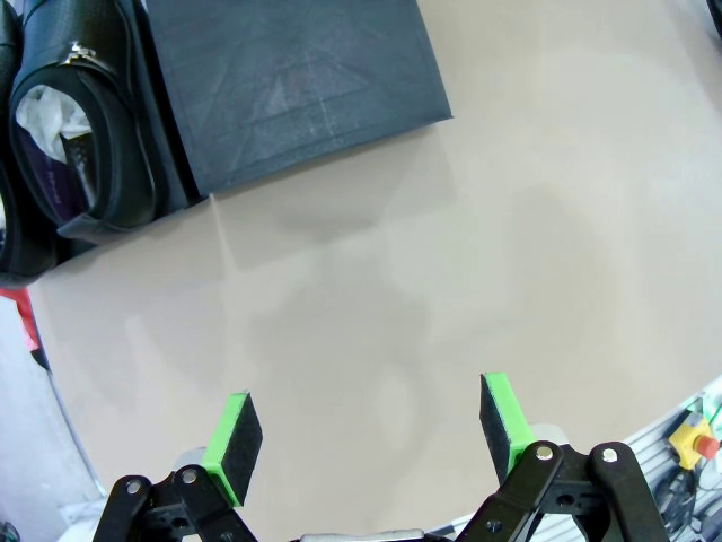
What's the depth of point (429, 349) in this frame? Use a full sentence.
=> Looking through the camera, point (429, 349) is about 38.3 cm away.
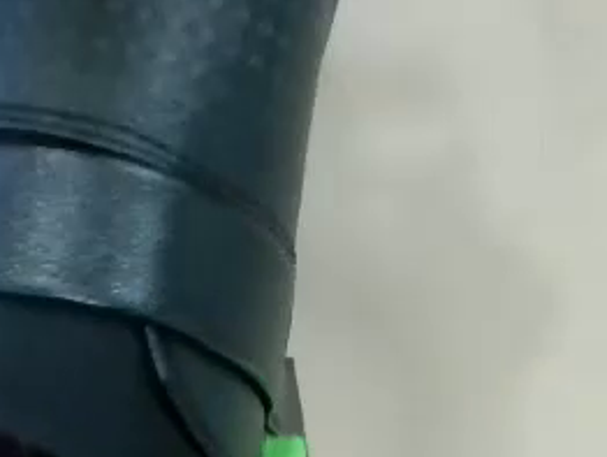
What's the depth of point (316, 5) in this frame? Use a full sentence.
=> Looking through the camera, point (316, 5) is about 12.9 cm away.
